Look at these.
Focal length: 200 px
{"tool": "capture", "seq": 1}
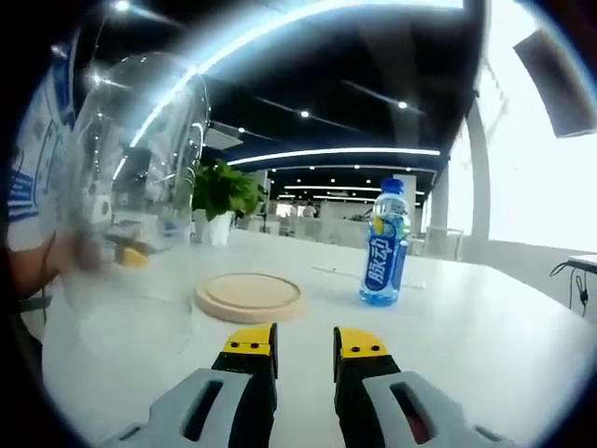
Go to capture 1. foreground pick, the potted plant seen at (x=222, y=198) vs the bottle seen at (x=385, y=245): the bottle
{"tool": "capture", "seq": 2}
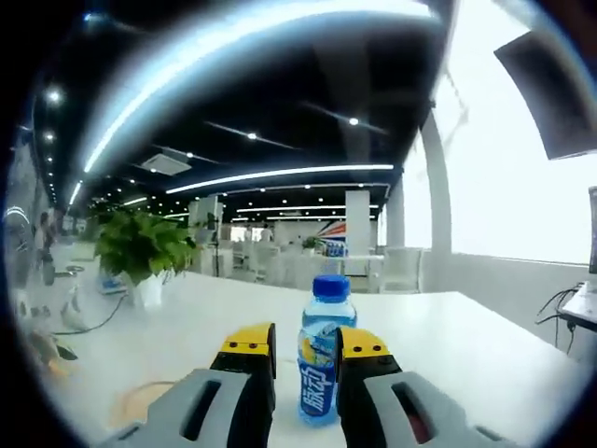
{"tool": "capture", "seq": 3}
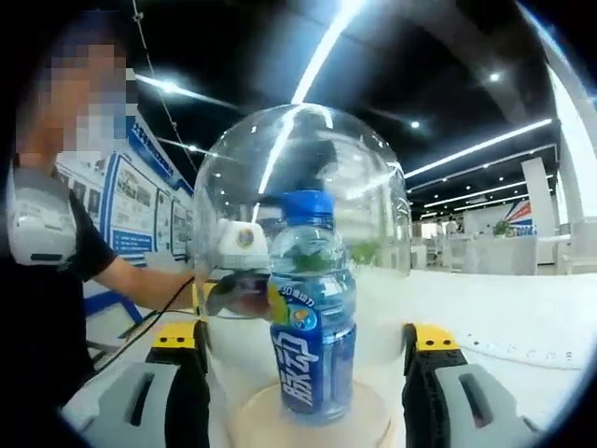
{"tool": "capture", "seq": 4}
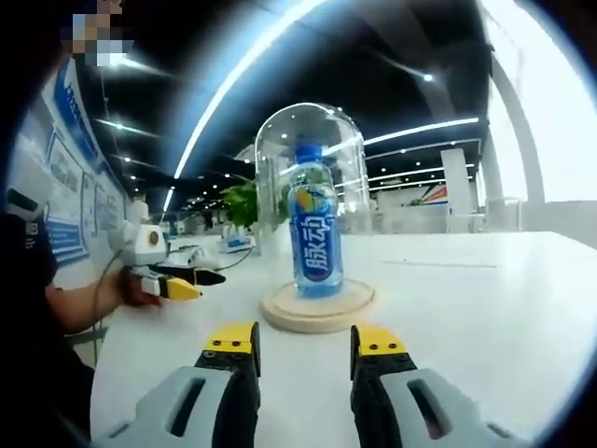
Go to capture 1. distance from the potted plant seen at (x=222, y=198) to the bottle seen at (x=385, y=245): 0.54 meters
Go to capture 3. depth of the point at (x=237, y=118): 2.56 meters
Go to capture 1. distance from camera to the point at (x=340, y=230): 1.30 meters
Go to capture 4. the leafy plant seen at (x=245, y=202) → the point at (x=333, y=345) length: 0.56 meters
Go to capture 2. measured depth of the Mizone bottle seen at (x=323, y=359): 0.17 meters
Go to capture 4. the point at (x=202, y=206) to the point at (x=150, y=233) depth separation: 4.48 meters
